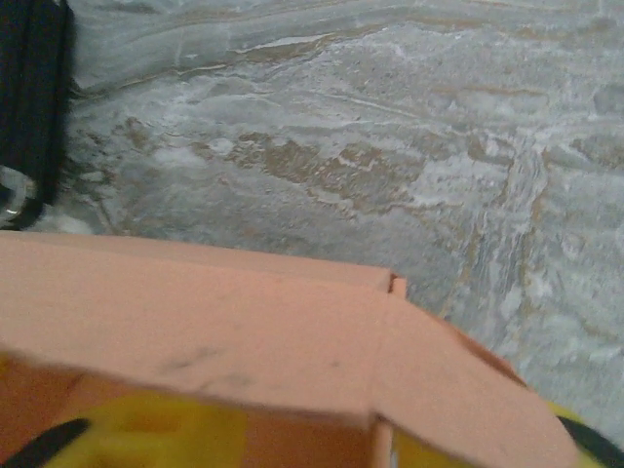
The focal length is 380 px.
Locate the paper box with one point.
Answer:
[244, 321]

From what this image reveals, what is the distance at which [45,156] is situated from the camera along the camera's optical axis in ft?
0.807

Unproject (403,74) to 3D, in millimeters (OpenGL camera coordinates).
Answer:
(59, 105, -249)

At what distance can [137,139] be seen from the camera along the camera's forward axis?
10.46 inches

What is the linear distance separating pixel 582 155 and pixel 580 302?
8.4 centimetres

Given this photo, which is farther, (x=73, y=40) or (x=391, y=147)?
(x=73, y=40)

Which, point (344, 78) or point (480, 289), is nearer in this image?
point (480, 289)

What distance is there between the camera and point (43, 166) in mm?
242

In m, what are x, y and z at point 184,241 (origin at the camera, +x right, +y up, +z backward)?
(-0.079, -0.004, -0.232)

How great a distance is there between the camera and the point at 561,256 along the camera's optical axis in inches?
7.64

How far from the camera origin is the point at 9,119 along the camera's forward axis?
223mm

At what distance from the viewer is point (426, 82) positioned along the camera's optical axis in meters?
0.243

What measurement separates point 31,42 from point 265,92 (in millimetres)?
160

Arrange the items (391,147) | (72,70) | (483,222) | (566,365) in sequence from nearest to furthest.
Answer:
(566,365) < (483,222) < (391,147) < (72,70)

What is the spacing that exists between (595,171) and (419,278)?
0.114 m

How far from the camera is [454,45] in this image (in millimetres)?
250

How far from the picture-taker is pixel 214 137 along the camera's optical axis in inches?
10.06
